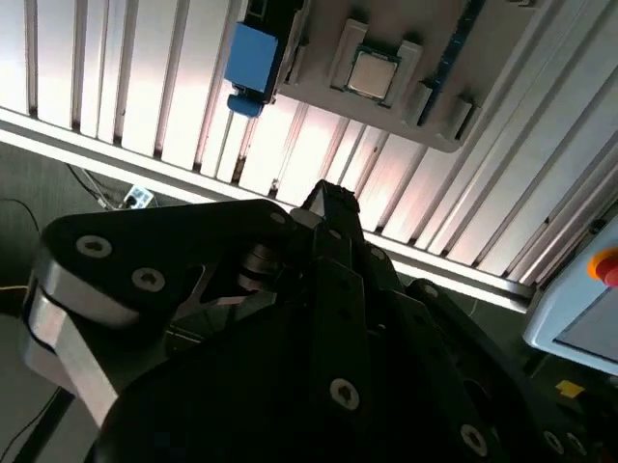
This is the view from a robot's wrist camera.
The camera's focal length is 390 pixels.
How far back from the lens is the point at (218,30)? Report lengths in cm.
31.9 cm.

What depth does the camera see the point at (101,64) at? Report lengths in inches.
13.3 in.

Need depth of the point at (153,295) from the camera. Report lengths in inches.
2.8 in.

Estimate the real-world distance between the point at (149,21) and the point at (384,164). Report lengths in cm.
24.3 cm.

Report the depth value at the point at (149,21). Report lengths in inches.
12.5 in.

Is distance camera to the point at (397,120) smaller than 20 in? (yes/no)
Yes.

